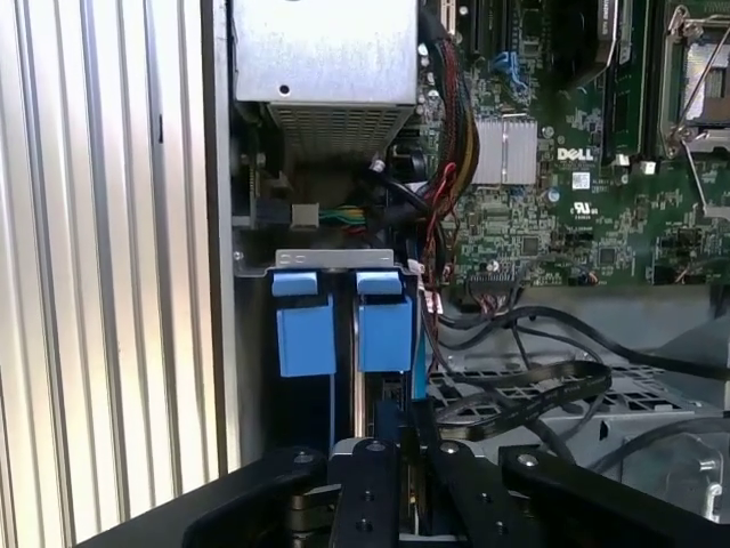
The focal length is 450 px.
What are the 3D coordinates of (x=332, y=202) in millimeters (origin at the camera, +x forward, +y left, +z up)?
(295, 21, 51)

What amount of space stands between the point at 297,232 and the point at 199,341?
0.151 metres

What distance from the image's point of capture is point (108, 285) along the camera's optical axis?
1.020 feet

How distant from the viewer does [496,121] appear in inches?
11.79

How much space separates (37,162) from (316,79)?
0.248 m

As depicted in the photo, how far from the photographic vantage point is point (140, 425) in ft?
1.054

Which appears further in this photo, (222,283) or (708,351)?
(708,351)

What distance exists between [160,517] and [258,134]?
14.4cm

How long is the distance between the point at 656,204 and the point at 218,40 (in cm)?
31.6

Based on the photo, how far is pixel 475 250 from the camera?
1.027 ft

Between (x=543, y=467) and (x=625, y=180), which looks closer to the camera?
(x=543, y=467)

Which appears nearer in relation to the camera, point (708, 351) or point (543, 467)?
point (543, 467)

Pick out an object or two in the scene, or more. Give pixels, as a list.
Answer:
- bay among black cables (513, 394)

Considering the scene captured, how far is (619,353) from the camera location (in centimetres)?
32.2

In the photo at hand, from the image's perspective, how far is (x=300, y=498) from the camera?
9.2 centimetres

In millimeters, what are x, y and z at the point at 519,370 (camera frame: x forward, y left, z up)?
(323, -111, -65)

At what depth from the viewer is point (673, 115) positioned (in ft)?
1.034

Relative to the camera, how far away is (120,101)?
0.301 meters
